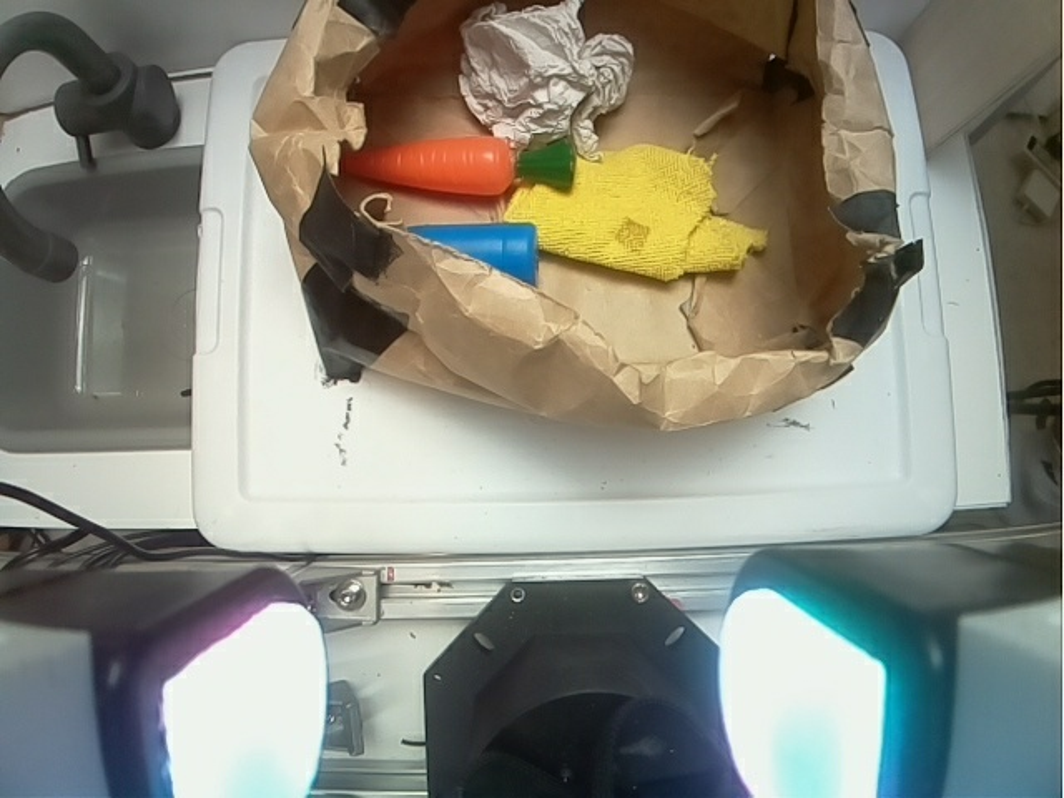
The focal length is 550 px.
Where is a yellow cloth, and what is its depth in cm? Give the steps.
Location: (642, 215)
Endpoints: (536, 185), (765, 238)
Span in the image = √((765 - 536)² + (238 - 185)²) = 235 px
True span ≈ 12.4 cm
Depth = focal length · true span / span in the image = 550 · 12.4 / 235 = 29.0 cm
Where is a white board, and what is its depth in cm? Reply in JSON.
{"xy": [566, 456], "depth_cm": 28.1}
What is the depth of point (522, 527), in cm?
27.9
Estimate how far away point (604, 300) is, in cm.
29.6
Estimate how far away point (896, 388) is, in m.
0.28
